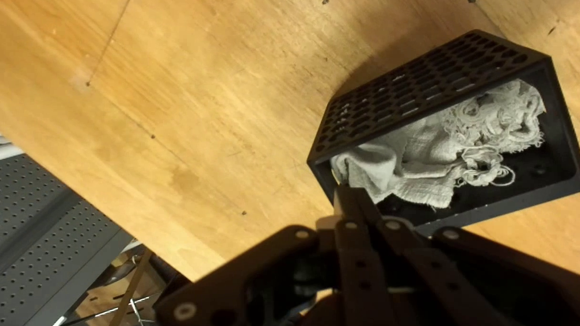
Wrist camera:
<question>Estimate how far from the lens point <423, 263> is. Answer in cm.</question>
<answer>Somewhere near 9.7 cm.</answer>
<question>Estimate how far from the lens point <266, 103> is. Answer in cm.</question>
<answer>Somewhere near 34.9 cm.</answer>
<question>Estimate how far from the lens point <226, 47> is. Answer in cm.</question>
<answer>Somewhere near 33.2 cm.</answer>
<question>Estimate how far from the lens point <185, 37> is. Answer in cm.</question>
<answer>Somewhere near 33.6 cm.</answer>
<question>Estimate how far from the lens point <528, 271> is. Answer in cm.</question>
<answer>Somewhere near 10.0 cm.</answer>
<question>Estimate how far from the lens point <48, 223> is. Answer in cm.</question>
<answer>Somewhere near 88.2 cm.</answer>
